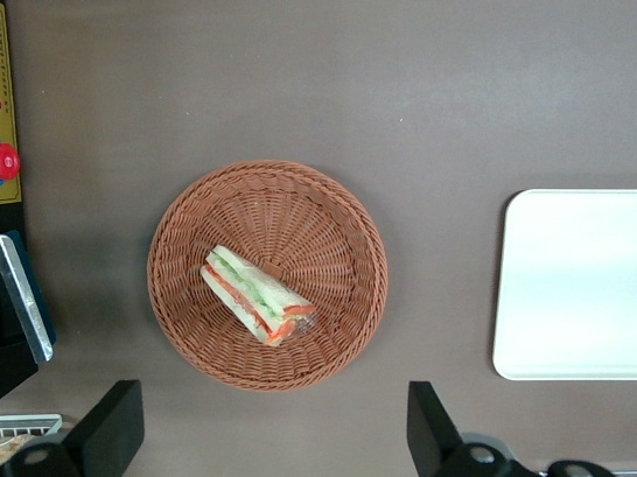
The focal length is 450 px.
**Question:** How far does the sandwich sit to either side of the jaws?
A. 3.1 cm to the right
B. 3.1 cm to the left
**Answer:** B. 3.1 cm to the left

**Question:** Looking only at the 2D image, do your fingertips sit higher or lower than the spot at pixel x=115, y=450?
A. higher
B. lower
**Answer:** A. higher

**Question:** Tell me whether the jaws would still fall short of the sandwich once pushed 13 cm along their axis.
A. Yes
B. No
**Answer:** A. Yes

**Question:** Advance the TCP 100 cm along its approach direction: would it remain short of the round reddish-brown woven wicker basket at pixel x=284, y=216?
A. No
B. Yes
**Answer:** A. No

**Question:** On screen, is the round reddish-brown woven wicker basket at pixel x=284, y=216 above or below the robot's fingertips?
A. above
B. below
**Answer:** A. above

